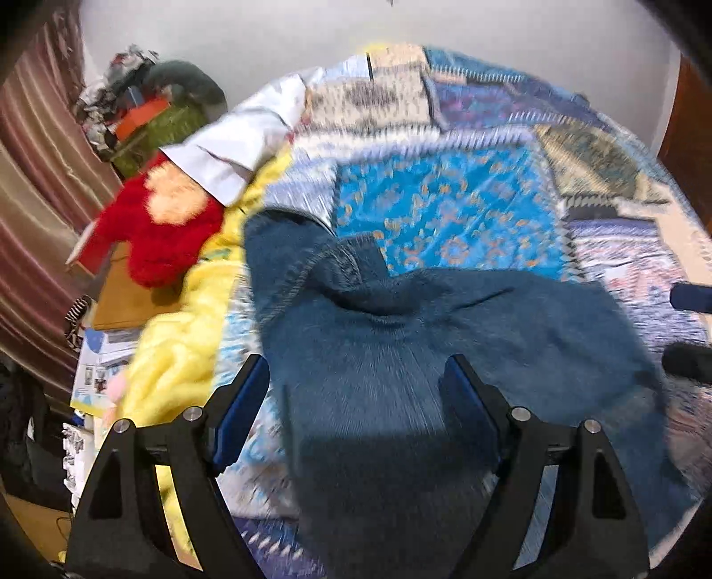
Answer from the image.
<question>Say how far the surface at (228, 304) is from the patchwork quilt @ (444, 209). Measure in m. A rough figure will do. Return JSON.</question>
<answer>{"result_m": 0.24}</answer>
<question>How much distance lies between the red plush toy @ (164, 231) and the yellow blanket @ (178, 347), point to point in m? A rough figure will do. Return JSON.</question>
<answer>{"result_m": 0.23}</answer>
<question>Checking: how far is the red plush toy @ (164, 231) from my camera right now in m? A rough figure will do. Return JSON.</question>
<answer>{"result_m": 0.32}</answer>
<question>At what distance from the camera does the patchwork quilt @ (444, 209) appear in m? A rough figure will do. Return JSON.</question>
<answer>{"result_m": 0.28}</answer>
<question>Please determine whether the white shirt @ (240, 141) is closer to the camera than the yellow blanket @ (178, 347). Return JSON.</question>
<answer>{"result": false}</answer>
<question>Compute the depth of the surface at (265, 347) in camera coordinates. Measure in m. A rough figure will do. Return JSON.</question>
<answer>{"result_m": 0.17}</answer>
